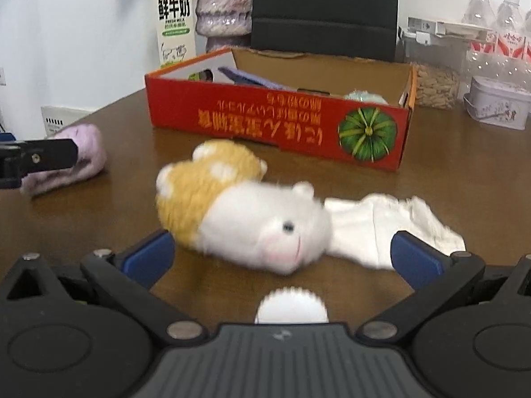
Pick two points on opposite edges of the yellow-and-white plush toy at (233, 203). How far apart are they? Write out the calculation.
True size ≈ 12.0 cm
Opposite edges: (158, 175), (330, 240)
Size in the image = √((330 - 158)² + (240 - 175)²) = 184 px
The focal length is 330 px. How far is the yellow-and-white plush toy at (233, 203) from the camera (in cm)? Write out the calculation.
Distance from the camera = focal length · true size / size in the image = 330 · 12.0 / 184 = 21.5 cm
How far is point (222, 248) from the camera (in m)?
0.195
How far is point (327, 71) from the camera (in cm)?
53.2
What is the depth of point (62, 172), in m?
0.273
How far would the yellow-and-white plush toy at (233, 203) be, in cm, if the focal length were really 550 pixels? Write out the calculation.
Distance from the camera = focal length · true size / size in the image = 550 · 12.0 / 184 = 35.9 cm
